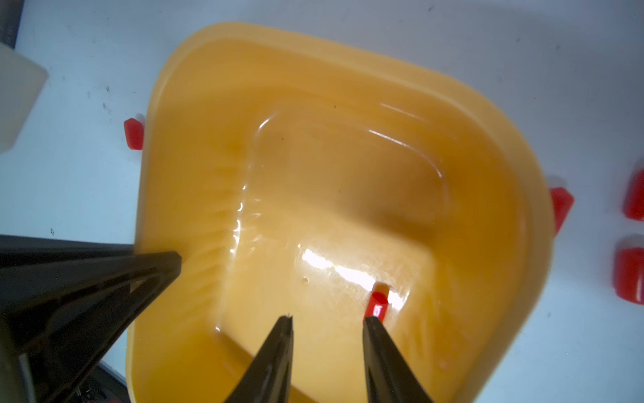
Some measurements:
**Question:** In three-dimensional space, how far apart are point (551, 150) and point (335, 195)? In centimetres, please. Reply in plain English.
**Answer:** Looks like 11.1 centimeters.

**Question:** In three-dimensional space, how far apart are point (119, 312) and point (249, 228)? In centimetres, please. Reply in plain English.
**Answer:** Looks like 8.0 centimeters.

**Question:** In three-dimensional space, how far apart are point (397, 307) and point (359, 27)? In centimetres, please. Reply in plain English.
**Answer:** Looks like 15.8 centimeters.

